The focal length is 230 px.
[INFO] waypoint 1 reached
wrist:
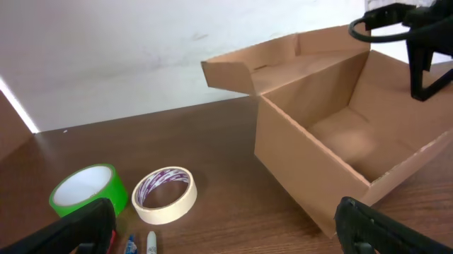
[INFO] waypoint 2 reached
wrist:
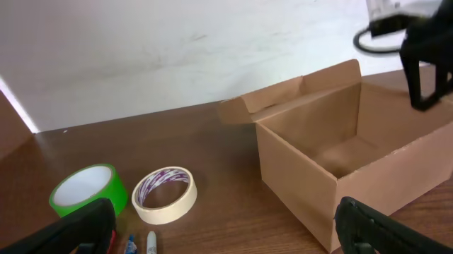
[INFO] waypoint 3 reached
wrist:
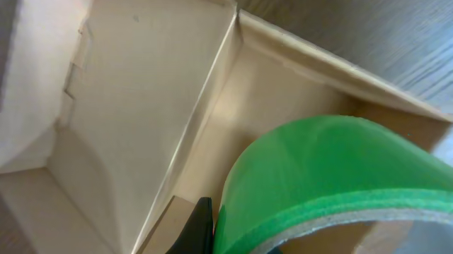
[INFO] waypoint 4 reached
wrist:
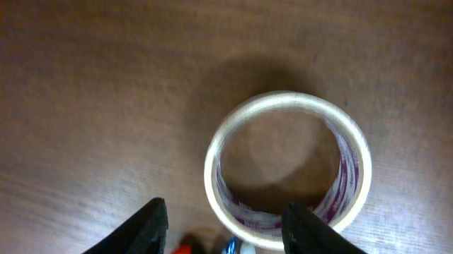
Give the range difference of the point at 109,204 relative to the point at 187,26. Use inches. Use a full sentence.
Relative to the point at 187,26, the point at 109,204 is further back by 1.2 inches.

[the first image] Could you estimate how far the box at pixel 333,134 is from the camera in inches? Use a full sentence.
The box at pixel 333,134 appears at a camera distance of 13.1 inches.

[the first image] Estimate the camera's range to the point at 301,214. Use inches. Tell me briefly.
The depth of the point at 301,214 is 11.1 inches.

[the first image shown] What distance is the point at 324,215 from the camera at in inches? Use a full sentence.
The estimated depth of the point at 324,215 from the camera is 8.7 inches.

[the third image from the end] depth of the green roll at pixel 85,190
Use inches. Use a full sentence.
The camera sees the green roll at pixel 85,190 at a depth of 14.0 inches.

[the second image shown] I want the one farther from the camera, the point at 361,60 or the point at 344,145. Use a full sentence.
Of the point at 361,60 and the point at 344,145, the one with the larger depth is the point at 361,60.

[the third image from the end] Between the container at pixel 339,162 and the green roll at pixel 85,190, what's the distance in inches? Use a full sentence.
From the container at pixel 339,162 to the green roll at pixel 85,190 it is 15.5 inches.

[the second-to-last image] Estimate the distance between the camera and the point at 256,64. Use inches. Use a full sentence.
The point at 256,64 appears at a camera distance of 8.7 inches.

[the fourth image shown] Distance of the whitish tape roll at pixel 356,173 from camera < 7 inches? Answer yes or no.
Yes.

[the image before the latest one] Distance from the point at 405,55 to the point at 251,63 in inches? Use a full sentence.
Between the point at 251,63 and the point at 405,55, the distance is 5.5 inches.

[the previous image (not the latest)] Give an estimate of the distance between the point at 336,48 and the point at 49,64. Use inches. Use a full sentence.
Taking depth into account, the point at 336,48 and the point at 49,64 are 11.2 inches apart.

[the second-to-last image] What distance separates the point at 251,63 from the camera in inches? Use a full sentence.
The distance between the lens and the point at 251,63 is 8.7 inches.

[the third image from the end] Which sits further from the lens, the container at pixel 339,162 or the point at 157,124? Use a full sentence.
Looking at the point at 157,124 and the container at pixel 339,162, the one further back is the point at 157,124.

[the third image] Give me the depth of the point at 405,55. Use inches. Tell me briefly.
The depth of the point at 405,55 is 8.2 inches.

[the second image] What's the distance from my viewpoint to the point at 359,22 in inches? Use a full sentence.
The z-distance from the camera to the point at 359,22 is 21.2 inches.

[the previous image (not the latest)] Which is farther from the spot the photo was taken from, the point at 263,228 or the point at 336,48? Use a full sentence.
Of the point at 263,228 and the point at 336,48, the more distant from the viewpoint is the point at 336,48.

